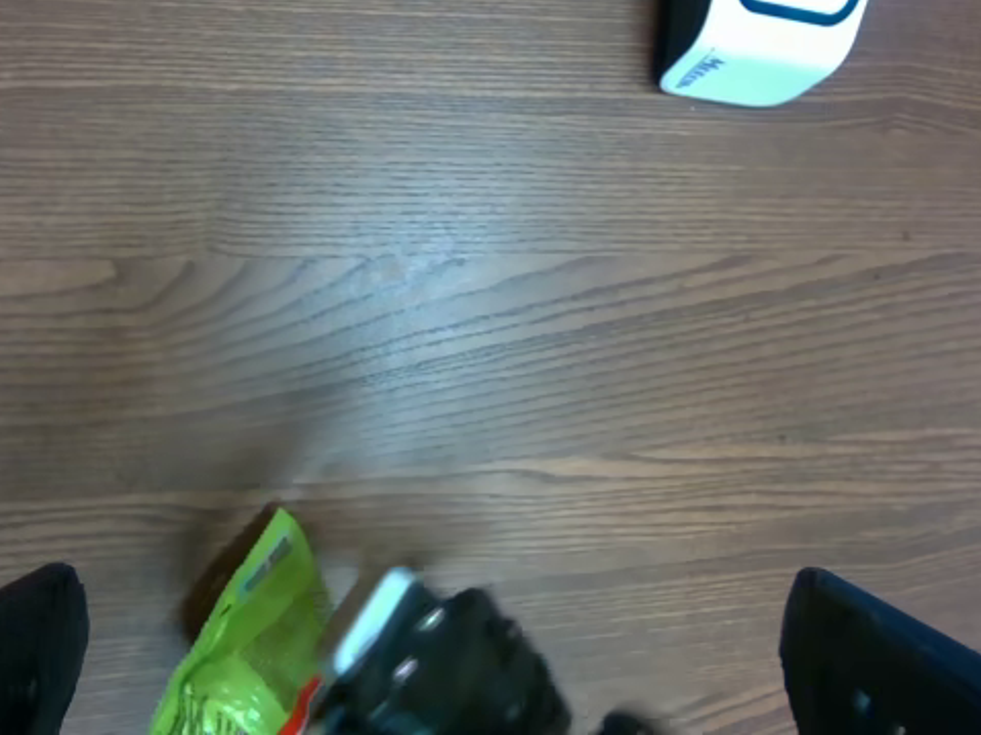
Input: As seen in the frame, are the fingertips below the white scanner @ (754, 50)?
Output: yes
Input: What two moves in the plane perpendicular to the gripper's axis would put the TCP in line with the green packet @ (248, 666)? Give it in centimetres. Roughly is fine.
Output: 8 centimetres left / 19 centimetres down
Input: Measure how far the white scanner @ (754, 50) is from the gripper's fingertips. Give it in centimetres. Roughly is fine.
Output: 36 centimetres
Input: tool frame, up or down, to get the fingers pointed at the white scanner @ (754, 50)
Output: up
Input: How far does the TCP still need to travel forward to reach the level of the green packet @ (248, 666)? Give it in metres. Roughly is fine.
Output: 0.14 metres
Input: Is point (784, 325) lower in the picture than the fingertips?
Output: no
